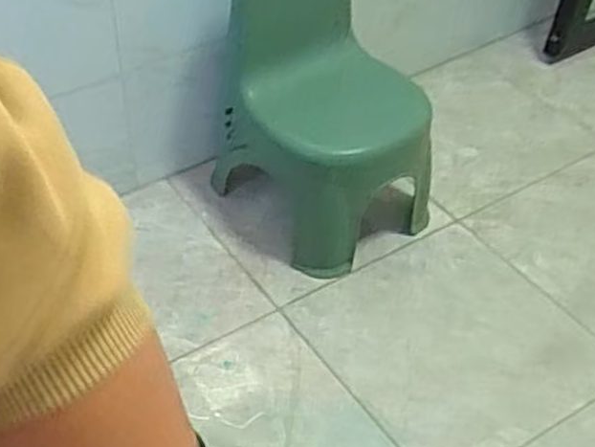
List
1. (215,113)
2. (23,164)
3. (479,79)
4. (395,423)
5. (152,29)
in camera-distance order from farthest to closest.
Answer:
(479,79), (215,113), (152,29), (395,423), (23,164)

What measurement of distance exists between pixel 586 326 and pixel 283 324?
48.2cm

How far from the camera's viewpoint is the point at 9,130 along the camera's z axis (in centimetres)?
23.0

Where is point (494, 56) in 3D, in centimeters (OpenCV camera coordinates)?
(42.6, -36.3, 180.0)

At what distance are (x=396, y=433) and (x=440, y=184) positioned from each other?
53.6 centimetres

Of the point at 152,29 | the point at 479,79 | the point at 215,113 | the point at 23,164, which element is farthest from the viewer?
the point at 479,79

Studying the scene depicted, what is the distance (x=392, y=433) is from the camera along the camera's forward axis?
3.648ft

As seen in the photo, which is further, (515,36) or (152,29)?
(515,36)

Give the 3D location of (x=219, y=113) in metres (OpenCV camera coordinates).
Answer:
(-0.143, -0.196, 1.386)

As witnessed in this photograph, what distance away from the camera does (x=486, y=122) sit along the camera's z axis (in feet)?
5.285

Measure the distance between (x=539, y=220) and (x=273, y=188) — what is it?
1.641ft

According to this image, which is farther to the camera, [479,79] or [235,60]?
[479,79]

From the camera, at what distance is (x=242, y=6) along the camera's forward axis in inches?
47.76

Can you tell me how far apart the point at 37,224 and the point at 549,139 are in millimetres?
1510

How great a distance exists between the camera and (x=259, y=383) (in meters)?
1.155

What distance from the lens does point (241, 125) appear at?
1309 millimetres

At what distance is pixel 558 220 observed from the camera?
1462 mm

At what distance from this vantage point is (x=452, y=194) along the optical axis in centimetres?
146.6

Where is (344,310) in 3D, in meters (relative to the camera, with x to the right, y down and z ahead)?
(0.076, 0.145, 1.267)

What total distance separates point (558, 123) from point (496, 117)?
0.130 m

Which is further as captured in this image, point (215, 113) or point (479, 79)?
point (479, 79)

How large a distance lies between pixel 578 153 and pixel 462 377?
0.624 meters

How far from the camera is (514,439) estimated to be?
3.691 feet
